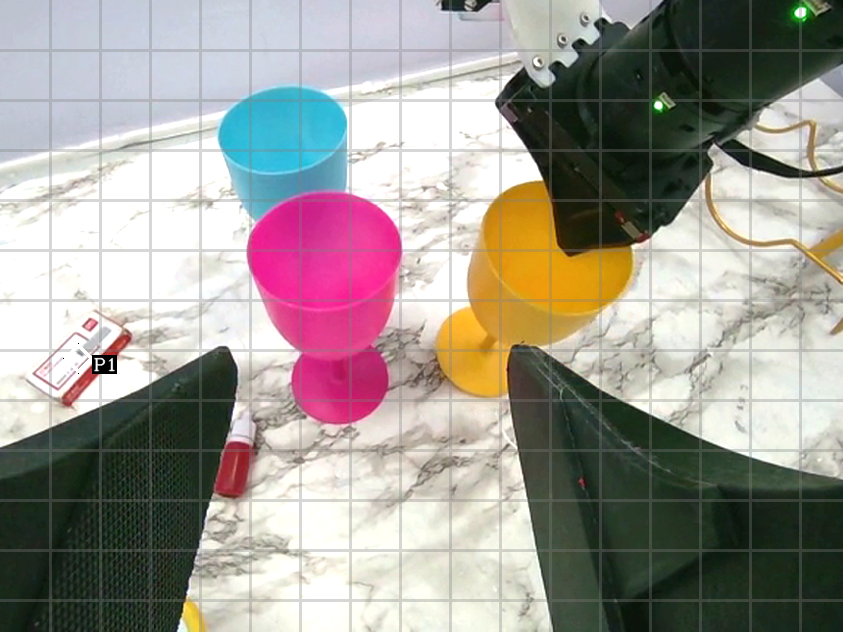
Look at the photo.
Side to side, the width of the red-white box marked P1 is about 0.04 meters.
